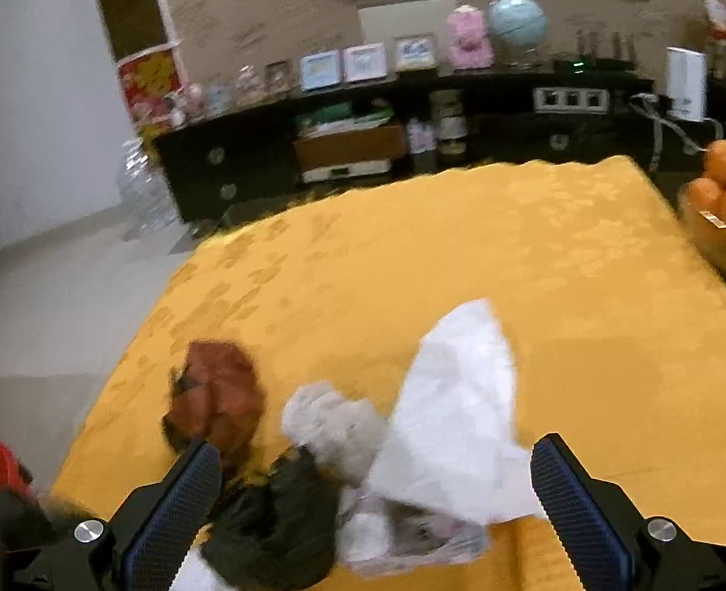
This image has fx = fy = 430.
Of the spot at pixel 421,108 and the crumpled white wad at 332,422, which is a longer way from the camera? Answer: the spot at pixel 421,108
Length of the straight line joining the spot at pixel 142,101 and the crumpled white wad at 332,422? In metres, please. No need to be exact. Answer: 2.00 metres
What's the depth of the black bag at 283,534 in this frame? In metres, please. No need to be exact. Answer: 0.17 metres
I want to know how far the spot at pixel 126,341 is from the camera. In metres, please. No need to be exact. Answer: 1.14 metres
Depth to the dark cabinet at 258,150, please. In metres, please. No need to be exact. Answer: 1.36 metres
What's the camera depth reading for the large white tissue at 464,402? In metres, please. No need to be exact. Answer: 0.22 metres
